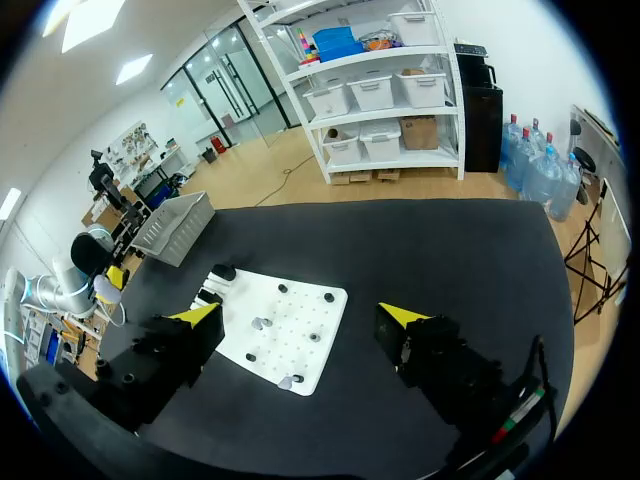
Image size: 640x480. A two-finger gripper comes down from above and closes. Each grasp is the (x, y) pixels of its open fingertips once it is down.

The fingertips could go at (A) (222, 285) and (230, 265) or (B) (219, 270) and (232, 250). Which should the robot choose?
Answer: A

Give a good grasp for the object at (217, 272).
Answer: [[211, 276], [243, 275]]

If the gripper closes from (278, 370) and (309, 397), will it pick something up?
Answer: Yes

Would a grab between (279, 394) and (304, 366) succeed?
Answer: Yes

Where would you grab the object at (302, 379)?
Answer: [[285, 373], [304, 391]]

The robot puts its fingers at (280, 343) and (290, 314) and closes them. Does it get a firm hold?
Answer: No

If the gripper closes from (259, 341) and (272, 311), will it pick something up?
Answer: Yes

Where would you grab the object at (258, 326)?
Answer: [[261, 341], [268, 311]]

